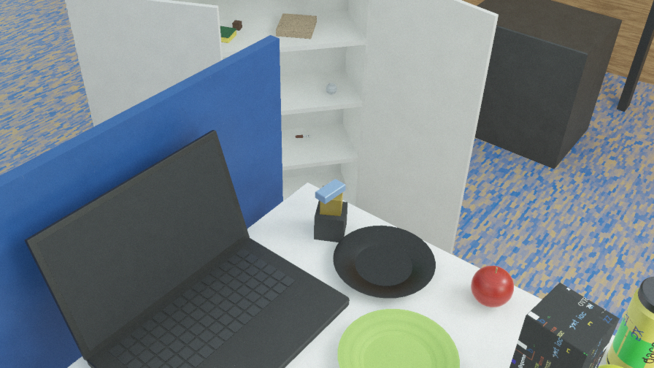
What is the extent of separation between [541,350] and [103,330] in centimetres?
57.3

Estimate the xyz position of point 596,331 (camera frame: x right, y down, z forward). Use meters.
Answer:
(0.284, 0.155, 0.707)

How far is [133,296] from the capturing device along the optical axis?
950 mm

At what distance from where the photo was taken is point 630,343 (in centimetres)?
87.3

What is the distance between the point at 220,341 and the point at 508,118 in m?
2.199

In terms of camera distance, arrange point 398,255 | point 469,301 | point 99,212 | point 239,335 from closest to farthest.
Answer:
point 99,212 → point 239,335 → point 469,301 → point 398,255

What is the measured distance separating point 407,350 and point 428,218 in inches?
55.61

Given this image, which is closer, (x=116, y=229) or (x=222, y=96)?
(x=116, y=229)

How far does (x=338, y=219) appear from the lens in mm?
1090

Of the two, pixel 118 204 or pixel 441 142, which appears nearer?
pixel 118 204

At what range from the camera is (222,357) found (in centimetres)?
91.7

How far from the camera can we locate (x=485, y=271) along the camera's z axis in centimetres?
99.5

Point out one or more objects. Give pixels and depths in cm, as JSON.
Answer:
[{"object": "cube", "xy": [330, 225], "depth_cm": 109.7}, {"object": "block", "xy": [330, 191], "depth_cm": 106.9}, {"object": "laptop", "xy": [178, 274], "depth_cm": 100.5}, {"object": "plate", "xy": [384, 261], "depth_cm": 108.0}]

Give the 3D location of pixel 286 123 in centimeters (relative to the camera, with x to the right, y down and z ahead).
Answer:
(-15.5, -23.1, 258.0)

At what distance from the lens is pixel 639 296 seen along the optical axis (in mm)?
847

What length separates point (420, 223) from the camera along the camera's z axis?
237.5 cm

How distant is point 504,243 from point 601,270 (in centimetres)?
34.3

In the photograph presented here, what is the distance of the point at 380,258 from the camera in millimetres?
1086
